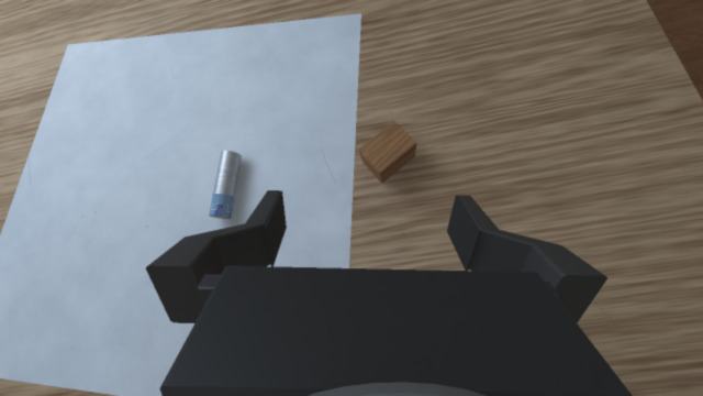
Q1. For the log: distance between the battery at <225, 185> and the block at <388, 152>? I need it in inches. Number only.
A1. 6.6

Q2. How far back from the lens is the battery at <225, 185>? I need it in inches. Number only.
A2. 11.4

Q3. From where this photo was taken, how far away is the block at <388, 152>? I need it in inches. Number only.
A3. 10.1

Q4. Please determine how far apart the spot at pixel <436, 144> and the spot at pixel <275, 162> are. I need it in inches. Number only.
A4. 6.8

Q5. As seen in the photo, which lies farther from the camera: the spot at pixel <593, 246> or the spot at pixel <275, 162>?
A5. spot at pixel <275, 162>

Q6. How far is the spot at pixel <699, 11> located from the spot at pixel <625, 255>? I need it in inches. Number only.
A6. 59.2

